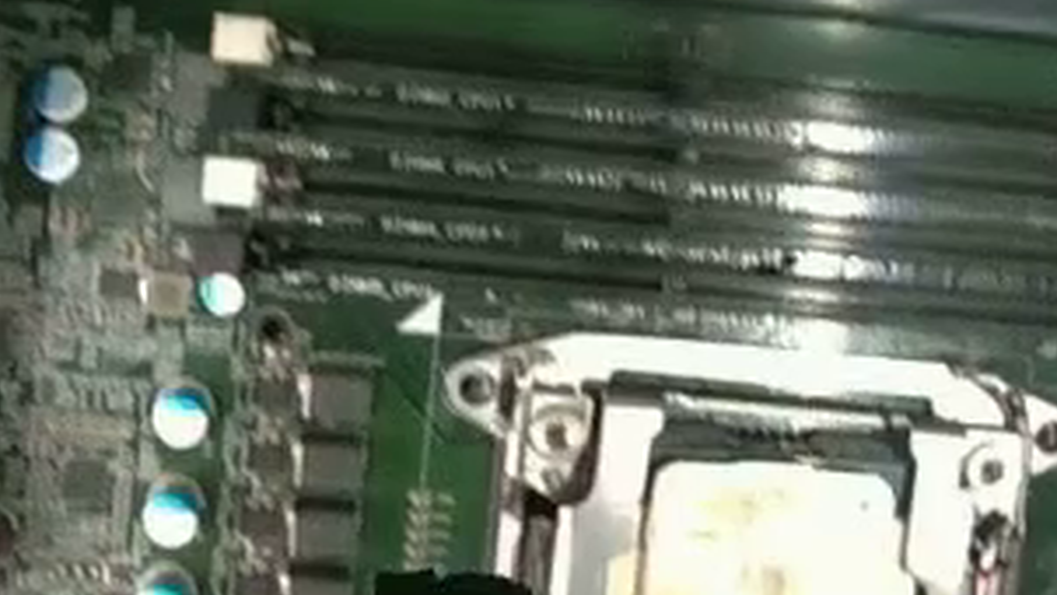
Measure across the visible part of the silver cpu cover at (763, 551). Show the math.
Physical size ≈ 8.1 cm
Opposite edges: (502, 519), (1012, 582)
Size in pixels = √((1012 − 502)² + (582 − 519)²) = 514 px
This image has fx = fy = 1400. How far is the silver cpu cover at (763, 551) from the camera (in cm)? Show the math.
Distance = focal length × physical size ÷ size in pixels = 1400 × 8.1 ÷ 514 = 22.1 cm
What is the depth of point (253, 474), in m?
0.216
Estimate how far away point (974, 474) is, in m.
0.216
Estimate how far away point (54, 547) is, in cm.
21.4
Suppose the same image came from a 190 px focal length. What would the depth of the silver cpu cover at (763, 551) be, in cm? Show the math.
Distance = focal length × physical size ÷ size in pixels = 190 × 8.1 ÷ 514 = 3.0 cm
